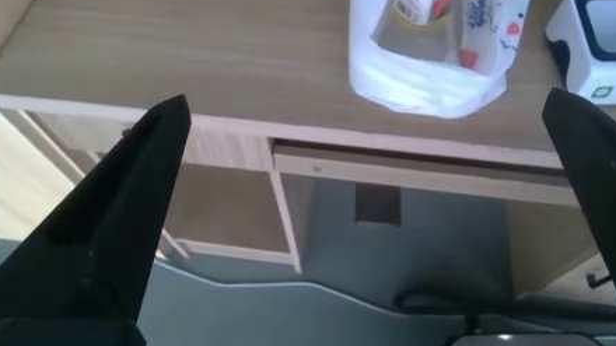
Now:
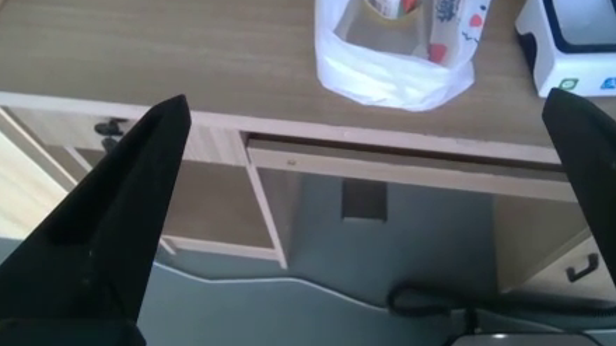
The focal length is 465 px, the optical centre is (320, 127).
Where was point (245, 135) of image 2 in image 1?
[272, 141]
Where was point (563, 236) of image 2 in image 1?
[584, 242]
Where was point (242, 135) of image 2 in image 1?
[270, 141]
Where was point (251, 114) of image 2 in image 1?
[280, 120]
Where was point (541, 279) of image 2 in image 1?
[559, 285]
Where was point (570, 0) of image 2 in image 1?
[604, 7]
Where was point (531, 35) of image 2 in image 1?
[563, 42]
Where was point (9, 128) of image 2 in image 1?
[32, 132]
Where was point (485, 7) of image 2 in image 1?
[522, 15]
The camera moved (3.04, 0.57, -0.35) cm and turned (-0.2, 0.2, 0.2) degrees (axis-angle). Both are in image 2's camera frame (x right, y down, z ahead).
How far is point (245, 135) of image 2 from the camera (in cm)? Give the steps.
Same point in image 1: (272, 141)
Lens distortion: small
Corrected for the turn = (272, 141) rotated by (0.2, -0.2, -0.2) degrees = (270, 140)
Disparity in x = 270 - 245 = 25 px
Pixels from centre = 270 - 320 = -50 px
Depth = (focal length * move right - pixels from centre * move ahead) / disparity = (465 * 3.04 - (-50) * (-0.35)) / 25 = (1413.6 - 17.5) / 25 = 1396.1 / 25 = 55.8 cm
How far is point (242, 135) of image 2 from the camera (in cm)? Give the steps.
Same point in image 1: (270, 141)
Lens distortion: small
Corrected for the turn = (270, 141) rotated by (0.2, -0.2, -0.2) degrees = (268, 140)
Disparity in x = 268 - 242 = 26 px
Pixels from centre = 268 - 320 = -52 px
Depth = (focal length * move right - pixels from centre * move ahead) / disparity = (465 * 3.04 - (-52) * (-0.35)) / 26 = (1413.6 - 18.2) / 26 = 1395.4 / 26 = 53.7 cm
